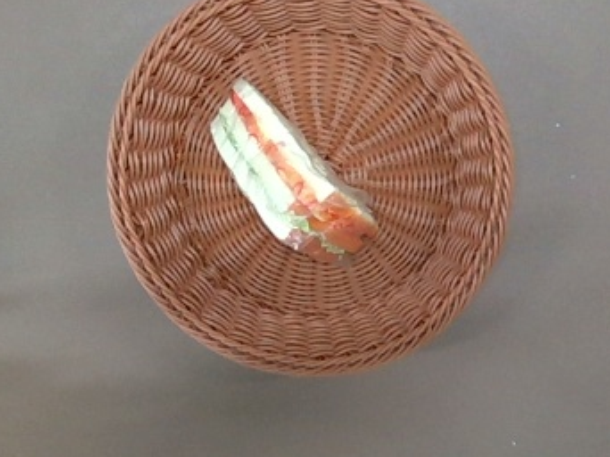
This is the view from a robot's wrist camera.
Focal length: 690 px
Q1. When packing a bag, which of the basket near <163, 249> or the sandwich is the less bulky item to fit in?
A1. the sandwich

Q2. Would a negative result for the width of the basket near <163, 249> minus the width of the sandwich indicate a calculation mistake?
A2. yes

